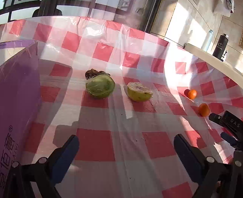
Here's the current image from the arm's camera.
[request] In the actual world, the worktop seen at (127, 115) is how far from the point at (60, 47), in inches? Number only.
[reply] 11.4
[request] In the actual world, the point at (74, 168) is how far from the point at (143, 19), in inches? Number only.
[reply] 29.3
[request] In the actual world, the point at (116, 9) is how far from the point at (32, 92), in inches? Number only.
[reply] 25.5
[request] In the actual world, the point at (111, 41) is how far from the point at (212, 115), in inches? Number only.
[reply] 14.1
[request] Which has the lower depth value, the point at (74, 168) or the worktop seen at (127, 115)?
[reply] point at (74, 168)
[request] Does the camera see the point at (60, 47) from a shorter distance than the point at (116, 9)? (yes/no)
[reply] Yes.
[request] Which has more distance from the camera: the point at (111, 41) or the point at (143, 19)?
[reply] point at (143, 19)
